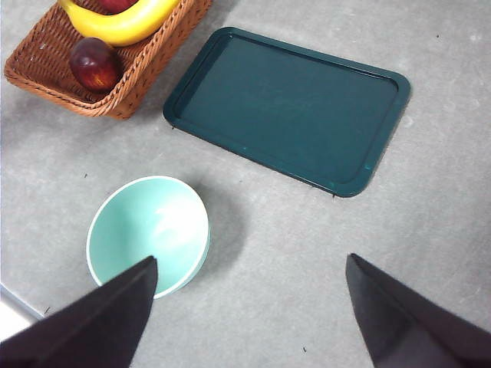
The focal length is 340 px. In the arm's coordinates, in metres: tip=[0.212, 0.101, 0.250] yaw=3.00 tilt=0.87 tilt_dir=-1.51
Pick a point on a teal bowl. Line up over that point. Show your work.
Teal bowl: pixel (154, 216)
Spot straight below the gripper: (306, 324)
Gap right in the image ≈ -0.161 m
Gap up in the image ≈ 0.113 m
Image right, in the arm's axes = (cos(yaw), sin(yaw)) = (cos(3.00), sin(3.00)) = (-0.990, 0.141)
Image up, in the arm's axes = (-sin(yaw), cos(yaw)) = (-0.141, -0.990)
Move = gap right × image right + gap up × image up = -0.161 × (-0.990, 0.141) + 0.113 × (-0.141, -0.990) = (0.143, -0.135) m
Goal = tip + move = (0.212, 0.101) + (0.143, -0.135) = (0.355, -0.034) m
Length of the move = √(0.143² + (-0.135)²) = 0.197 m
Lined up before the move (within 0.02 m)? 0.197 ≥ 0.02, so no
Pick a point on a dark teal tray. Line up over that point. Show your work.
Dark teal tray: pixel (312, 115)
Spot straight below the gripper: (306, 324)
Gap right in the image ≈ 0.024 m
Gap up in the image ≈ 0.224 m
Image right, in the arm's axes = (cos(yaw), sin(yaw)) = (cos(3.00), sin(3.00)) = (-0.990, 0.141)
Image up, in the arm's axes = (-sin(yaw), cos(yaw)) = (-0.141, -0.990)
Move = gap right × image right + gap up × image up = 0.024 × (-0.990, 0.141) + 0.224 × (-0.141, -0.990) = (-0.055, -0.218) m
Goal = tip + move = (0.212, 0.101) + (-0.055, -0.218) = (0.157, -0.117) m
Length of the move = √((-0.055)² + (-0.218)²) = 0.225 m
Lined up before the move (within 0.02 m)? 0.225 ≥ 0.02, so no
